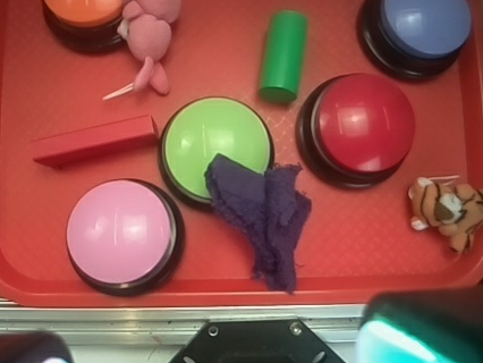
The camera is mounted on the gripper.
Question: Would you mind estimating how wide the cylinder is? Reply in plain English.
Answer: The width of the cylinder is 1.1 in.

Question: Actual length of the cylinder, please. Reply in plain English.
Answer: The span of the cylinder along its longest direction is 2.6 in.

Question: Could you estimate how far the tray is from the camera? Reply in plain English.
Answer: The range from the camera to the tray is 11.4 in.

